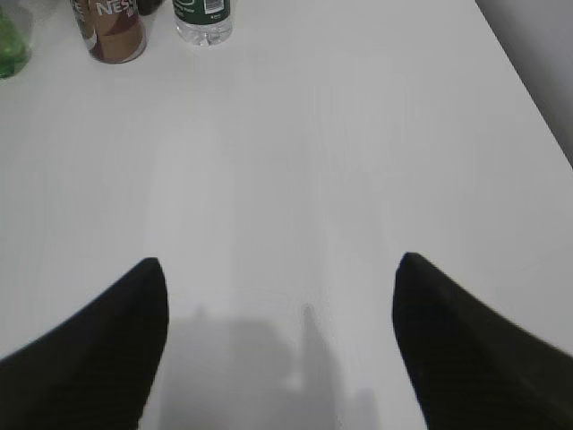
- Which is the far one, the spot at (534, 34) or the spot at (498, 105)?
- the spot at (534, 34)
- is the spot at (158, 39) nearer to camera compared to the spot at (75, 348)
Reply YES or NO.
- NO
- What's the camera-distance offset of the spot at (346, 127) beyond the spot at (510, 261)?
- 7.1 centimetres
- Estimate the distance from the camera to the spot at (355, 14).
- 50.1 centimetres
